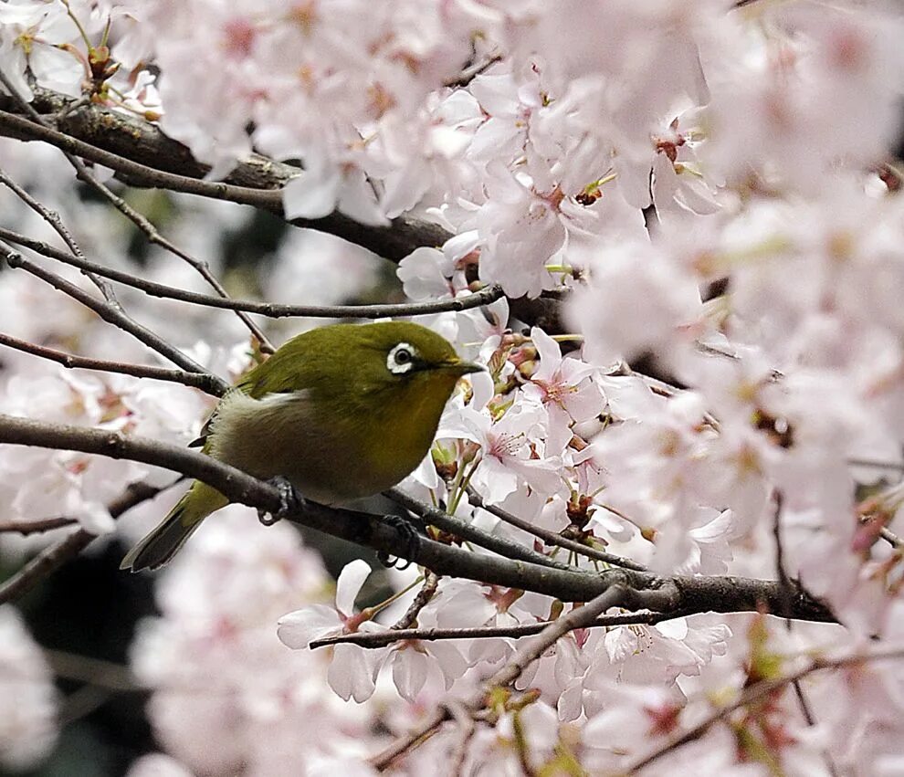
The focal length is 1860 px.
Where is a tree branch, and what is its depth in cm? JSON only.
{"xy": [475, 631], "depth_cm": 42.8}
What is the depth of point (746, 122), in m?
0.329
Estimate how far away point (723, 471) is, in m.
0.357
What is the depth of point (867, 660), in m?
0.350
